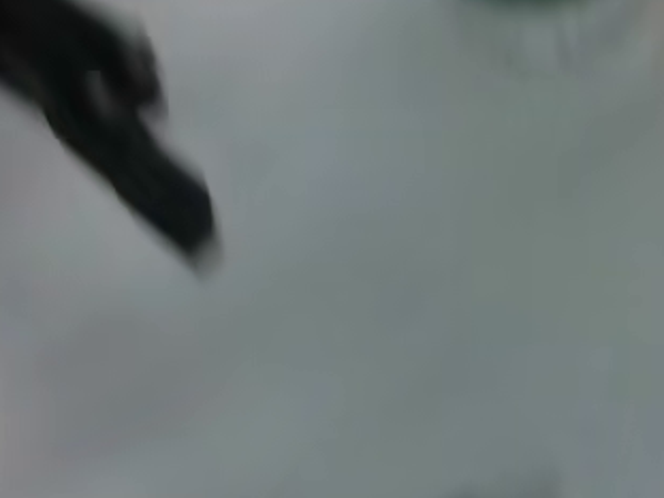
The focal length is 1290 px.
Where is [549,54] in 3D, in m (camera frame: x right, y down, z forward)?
(0.063, -0.056, 0.371)

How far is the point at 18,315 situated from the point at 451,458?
0.138 m

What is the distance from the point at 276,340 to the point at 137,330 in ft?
0.137

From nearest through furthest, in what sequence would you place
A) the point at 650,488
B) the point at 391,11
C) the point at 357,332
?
1. the point at 650,488
2. the point at 357,332
3. the point at 391,11

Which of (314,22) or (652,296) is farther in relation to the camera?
(314,22)

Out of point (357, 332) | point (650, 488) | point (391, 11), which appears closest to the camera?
point (650, 488)

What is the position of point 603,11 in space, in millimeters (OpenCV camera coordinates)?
(75, -65, 355)

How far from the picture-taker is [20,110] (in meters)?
0.423

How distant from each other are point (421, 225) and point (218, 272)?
0.060 metres

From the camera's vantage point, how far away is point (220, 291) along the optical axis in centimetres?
37.4

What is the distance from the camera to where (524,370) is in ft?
1.111

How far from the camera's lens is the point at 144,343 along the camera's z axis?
0.372 metres

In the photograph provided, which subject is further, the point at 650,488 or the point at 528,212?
the point at 528,212

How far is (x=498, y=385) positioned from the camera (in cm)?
33.9

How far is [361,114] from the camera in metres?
0.390

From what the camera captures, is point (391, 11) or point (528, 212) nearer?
point (528, 212)

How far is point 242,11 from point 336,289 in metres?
0.106

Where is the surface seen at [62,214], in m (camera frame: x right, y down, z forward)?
(-0.080, -0.010, 0.400)

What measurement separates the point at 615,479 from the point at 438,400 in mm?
52

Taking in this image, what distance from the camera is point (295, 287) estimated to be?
0.368 m

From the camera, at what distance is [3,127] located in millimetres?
422

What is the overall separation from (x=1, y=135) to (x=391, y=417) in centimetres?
16.2

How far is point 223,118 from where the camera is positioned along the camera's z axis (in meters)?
0.402
